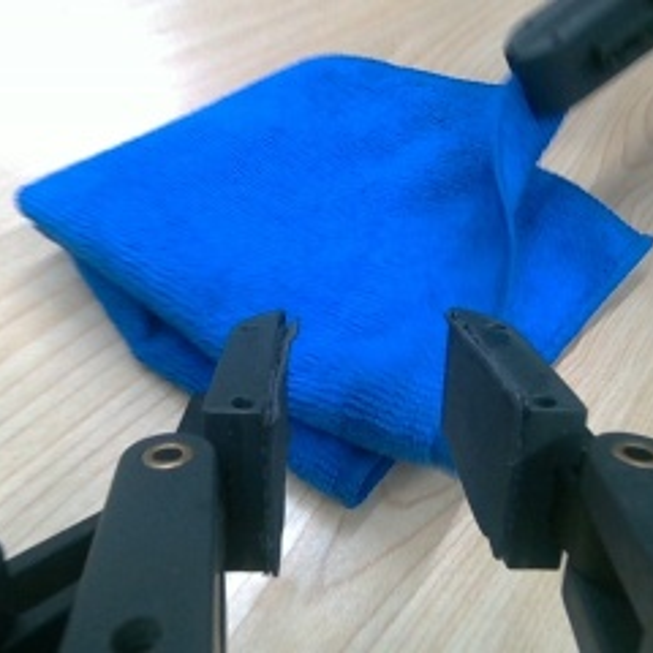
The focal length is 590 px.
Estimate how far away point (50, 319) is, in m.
0.184
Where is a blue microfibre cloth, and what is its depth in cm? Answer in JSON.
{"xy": [344, 199], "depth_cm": 19.7}
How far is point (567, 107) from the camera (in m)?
0.172
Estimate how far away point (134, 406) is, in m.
0.168
